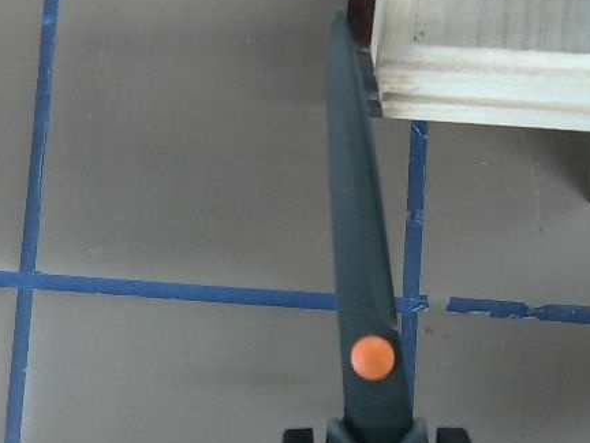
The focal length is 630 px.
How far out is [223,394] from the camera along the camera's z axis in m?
0.381

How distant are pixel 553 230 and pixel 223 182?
0.201 meters

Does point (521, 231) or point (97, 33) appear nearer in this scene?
point (521, 231)

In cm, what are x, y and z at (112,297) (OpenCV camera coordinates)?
(-11.3, 4.7, 39.6)

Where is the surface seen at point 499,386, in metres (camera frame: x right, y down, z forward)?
(0.119, 0.096, 0.360)

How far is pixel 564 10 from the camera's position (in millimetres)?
222

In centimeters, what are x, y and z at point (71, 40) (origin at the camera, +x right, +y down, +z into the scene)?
(-14.3, -11.6, 41.6)

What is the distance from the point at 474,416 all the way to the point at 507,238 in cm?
10.6

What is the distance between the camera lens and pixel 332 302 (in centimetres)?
37.8

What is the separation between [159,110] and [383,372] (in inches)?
11.71

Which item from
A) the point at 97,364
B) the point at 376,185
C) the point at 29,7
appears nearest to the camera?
the point at 376,185

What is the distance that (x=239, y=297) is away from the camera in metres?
0.385

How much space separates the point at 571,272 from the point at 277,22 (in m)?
0.234

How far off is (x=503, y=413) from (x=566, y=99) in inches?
8.01

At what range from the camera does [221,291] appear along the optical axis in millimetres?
387

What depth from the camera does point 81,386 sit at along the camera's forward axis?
1.289ft

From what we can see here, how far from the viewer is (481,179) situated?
373mm

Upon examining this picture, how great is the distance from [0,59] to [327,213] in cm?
23.5

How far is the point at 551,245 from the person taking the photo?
36.4cm

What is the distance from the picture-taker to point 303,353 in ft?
1.237

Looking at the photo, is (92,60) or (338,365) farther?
(92,60)

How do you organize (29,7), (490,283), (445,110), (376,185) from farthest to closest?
1. (29,7)
2. (490,283)
3. (445,110)
4. (376,185)

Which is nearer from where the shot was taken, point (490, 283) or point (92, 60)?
point (490, 283)
